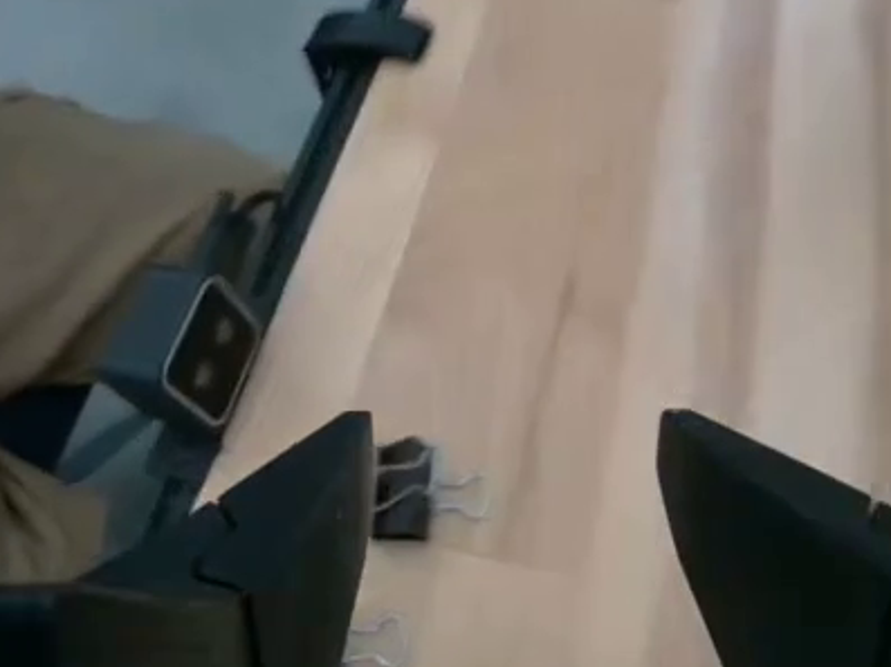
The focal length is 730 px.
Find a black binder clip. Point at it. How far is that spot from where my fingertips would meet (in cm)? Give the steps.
Where the fingertips would meet: at (512, 438), depth ≈ 10.9 cm
Black binder clip: at (357, 39), depth ≈ 34.8 cm
Forward = object depth − fingertip depth = 34.8 − 10.9 = 23.9 cm
Right of the fingertips ≈ -5.1 cm
Down from the fingertips ≈ -15.1 cm
Straight-line distance = √(forward² + right² + down²) = √(23.9² + (-5.1)² + (-15.1)²) = 28.7 cm
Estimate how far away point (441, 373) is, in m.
0.269
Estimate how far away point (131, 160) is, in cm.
64.2
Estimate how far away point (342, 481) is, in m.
0.085
